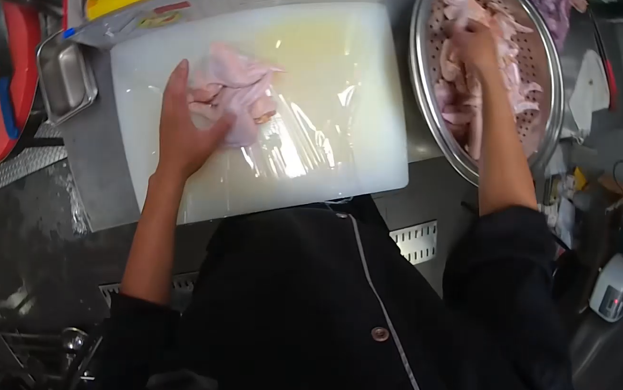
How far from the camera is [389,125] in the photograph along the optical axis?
0.496 metres

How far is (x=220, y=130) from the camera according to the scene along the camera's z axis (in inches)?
14.97

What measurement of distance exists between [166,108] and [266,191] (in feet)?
0.726

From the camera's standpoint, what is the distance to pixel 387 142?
1.651ft

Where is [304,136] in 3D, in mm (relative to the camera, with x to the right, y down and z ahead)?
(-11, -96, 479)

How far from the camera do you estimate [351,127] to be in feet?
1.575

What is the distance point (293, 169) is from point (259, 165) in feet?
0.191

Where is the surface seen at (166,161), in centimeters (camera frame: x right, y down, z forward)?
(-19.8, -4.8, 36.5)

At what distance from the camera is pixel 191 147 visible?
1.193ft

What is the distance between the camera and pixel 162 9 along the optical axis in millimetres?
316

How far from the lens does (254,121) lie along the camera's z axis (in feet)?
1.436

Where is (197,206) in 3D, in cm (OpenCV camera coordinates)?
(-19.8, 2.0, 48.5)

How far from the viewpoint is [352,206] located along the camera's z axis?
22.59 inches

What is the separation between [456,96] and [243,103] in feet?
1.243

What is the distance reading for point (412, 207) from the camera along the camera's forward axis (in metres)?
1.506

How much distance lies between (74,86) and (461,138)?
29.21 inches

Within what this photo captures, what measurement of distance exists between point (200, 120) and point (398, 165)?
355mm
